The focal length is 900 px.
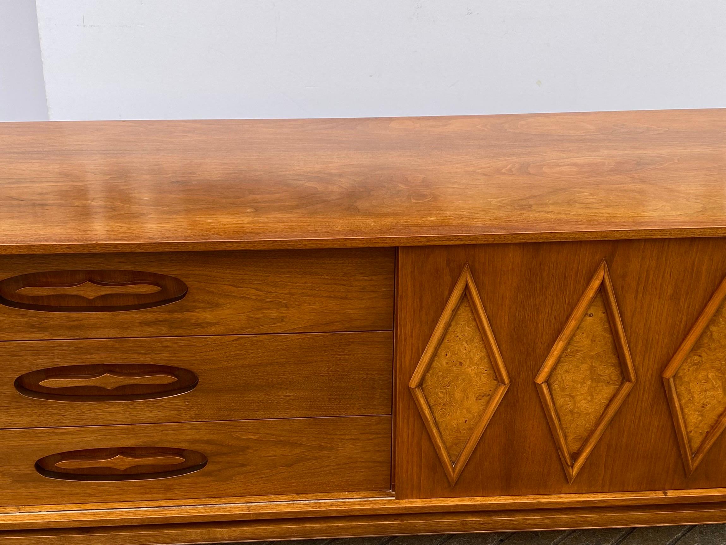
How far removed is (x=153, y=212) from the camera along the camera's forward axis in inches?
60.7

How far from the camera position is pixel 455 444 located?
5.56ft

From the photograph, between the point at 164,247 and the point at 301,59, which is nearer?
the point at 164,247

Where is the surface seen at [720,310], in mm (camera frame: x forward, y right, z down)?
(1579, 632, 67)

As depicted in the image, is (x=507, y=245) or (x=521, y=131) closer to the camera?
(x=507, y=245)

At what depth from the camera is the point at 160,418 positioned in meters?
1.67

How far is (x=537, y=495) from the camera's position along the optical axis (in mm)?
1759

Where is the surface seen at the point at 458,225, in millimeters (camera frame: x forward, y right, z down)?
(1498, 159, -77)

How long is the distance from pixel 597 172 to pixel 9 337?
1.11 meters

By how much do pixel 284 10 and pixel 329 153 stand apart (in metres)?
0.49

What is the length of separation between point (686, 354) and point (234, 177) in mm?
889

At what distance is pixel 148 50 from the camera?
2132mm

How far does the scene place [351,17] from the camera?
6.97 feet

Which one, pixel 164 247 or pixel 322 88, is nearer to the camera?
pixel 164 247

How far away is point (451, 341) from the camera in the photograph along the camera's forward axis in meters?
1.59

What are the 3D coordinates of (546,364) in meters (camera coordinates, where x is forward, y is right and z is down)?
(1.61, 0.33, 0.17)

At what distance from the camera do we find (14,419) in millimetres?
1645

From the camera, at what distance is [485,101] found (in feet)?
7.33

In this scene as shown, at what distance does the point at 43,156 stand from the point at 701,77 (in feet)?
5.03

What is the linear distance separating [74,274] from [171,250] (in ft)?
0.62

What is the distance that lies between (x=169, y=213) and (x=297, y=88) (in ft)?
2.51
